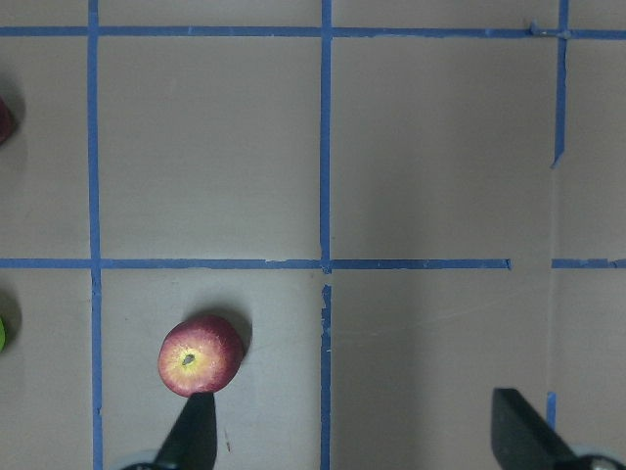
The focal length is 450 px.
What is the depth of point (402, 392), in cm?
47.9
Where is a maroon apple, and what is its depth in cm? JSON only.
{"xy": [201, 356], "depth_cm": 41.9}
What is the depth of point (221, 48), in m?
0.460
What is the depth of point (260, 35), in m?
0.459
